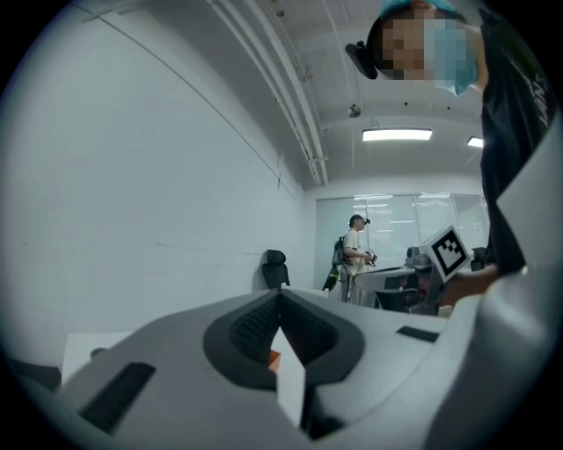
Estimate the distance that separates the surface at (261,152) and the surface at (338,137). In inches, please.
Best guess: 81.3 inches.

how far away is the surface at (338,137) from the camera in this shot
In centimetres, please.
244.4 centimetres from the camera.

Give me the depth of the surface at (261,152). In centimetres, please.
Around 146.0 centimetres.

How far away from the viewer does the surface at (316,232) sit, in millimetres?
Its depth is about 2754 millimetres.

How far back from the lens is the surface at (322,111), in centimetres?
Approximately 200.6 centimetres.

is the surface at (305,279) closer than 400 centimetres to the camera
Yes

